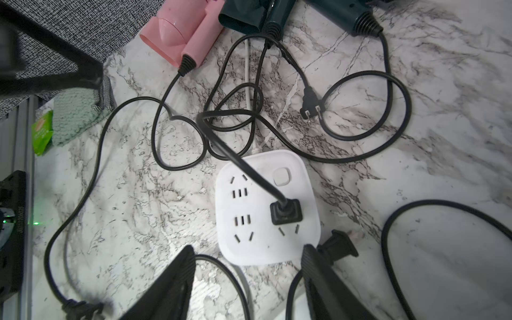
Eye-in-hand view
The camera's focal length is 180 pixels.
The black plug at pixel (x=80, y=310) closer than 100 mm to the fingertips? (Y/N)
N

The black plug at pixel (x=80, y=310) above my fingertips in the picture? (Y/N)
N

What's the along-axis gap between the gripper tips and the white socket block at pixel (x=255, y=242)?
2.0 in

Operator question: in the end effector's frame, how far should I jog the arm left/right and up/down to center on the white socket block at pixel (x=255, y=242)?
0.2 in to the right / 2.0 in down

